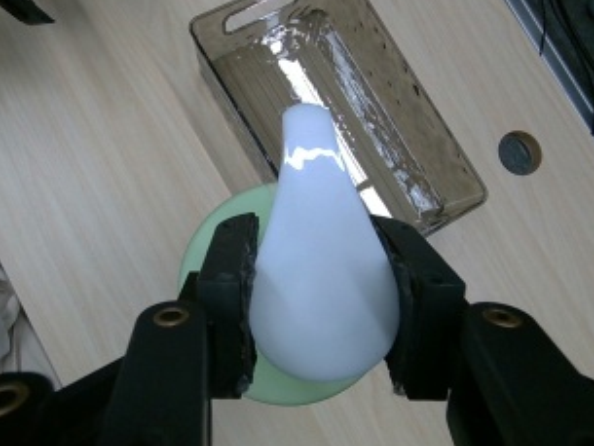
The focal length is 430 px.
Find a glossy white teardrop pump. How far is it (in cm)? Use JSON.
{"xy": [324, 297], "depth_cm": 8.7}
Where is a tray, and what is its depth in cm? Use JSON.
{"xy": [295, 45], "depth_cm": 44.8}
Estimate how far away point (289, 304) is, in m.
0.087
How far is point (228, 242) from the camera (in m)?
0.092
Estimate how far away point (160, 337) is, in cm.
6.5
